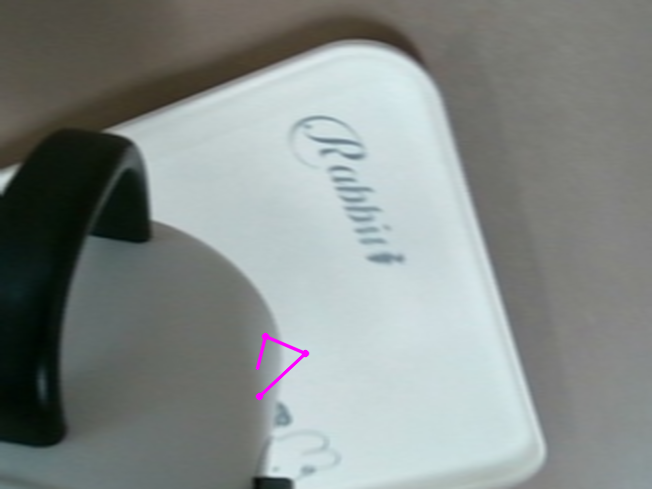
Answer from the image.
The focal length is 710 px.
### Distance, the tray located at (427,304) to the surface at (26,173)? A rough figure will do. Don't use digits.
two hundred fifty-one millimetres

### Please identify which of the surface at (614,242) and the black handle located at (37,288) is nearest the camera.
the black handle located at (37,288)

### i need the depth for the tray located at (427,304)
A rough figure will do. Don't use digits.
three hundred forty-nine millimetres

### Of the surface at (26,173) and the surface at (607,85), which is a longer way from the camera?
the surface at (607,85)

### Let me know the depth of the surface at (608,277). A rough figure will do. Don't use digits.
three hundred forty-four millimetres

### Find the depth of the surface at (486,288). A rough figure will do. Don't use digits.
three hundred forty-two millimetres

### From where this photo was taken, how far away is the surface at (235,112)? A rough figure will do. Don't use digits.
two hundred eighty millimetres

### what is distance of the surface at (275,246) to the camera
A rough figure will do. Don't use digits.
three hundred twenty-four millimetres

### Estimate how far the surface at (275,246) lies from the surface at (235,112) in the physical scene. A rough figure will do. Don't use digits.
seventy millimetres

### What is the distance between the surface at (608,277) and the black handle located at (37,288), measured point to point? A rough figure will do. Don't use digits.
two hundred ninety-five millimetres

